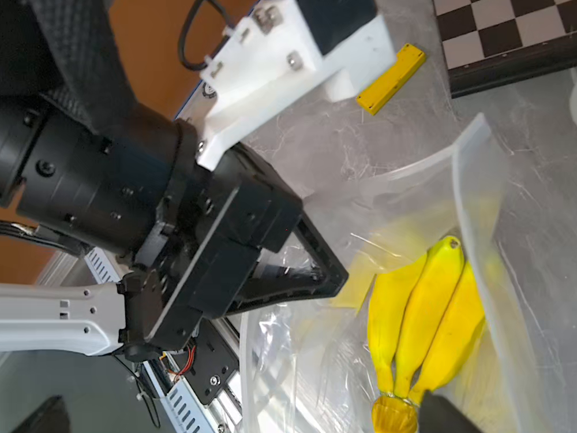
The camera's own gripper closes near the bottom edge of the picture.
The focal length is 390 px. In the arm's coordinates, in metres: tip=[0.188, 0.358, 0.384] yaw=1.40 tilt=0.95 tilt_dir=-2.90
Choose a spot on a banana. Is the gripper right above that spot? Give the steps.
Banana: at (463, 321)
Where the gripper would land: (425, 378)
Gap right in the picture ~ 0.041 m
Gap up in the picture ~ 0.046 m
Picture right, in the arm's axes = (cos(yaw), sin(yaw)) = (cos(1.40), sin(1.40)) = (0.170, 0.985)
Picture up, in the arm's axes = (-sin(yaw), cos(yaw)) = (-0.985, 0.170)
Move = gap right * picture right + gap up * picture up = 0.041 * (0.170, 0.985) + 0.046 * (-0.985, 0.170) = (-0.038, 0.048) m
Target = tip + move = (0.188, 0.358) + (-0.038, 0.048) = (0.150, 0.406) m
Distance to move = sqrt((-0.038)**2 + 0.048**2) = 0.061 m
Lined up (within 0.02 m)? 0.061 >= 0.02, so no
